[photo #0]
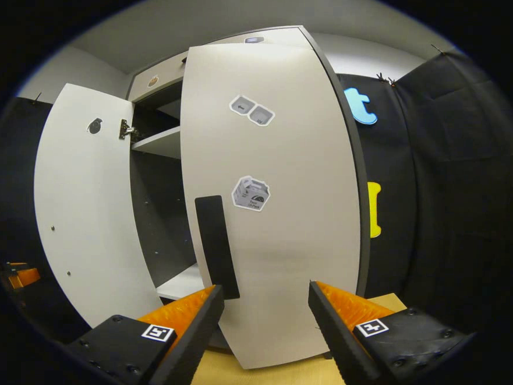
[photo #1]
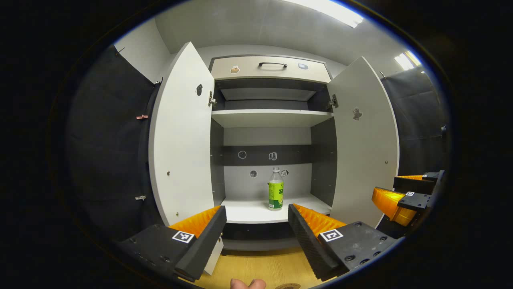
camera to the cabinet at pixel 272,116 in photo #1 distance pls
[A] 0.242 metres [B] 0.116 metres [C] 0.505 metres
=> C
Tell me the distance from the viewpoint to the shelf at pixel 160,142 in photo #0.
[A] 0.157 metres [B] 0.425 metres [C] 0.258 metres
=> B
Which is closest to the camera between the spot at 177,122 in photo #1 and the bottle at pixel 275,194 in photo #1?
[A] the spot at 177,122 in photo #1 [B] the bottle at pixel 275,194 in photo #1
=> A
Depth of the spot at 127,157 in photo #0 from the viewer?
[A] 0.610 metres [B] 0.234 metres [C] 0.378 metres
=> C
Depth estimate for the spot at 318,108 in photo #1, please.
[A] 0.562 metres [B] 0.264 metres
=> A
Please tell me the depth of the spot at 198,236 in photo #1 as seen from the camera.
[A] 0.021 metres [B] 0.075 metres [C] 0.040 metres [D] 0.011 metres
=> B
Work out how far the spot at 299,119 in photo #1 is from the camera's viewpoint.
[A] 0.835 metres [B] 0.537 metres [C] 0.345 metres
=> B
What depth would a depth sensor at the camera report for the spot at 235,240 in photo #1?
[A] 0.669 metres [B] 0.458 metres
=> B
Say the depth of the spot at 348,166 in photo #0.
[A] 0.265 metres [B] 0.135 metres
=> A
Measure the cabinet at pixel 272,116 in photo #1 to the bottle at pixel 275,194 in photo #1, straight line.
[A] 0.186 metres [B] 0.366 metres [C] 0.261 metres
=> B
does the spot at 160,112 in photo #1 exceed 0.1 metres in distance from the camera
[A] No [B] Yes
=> B
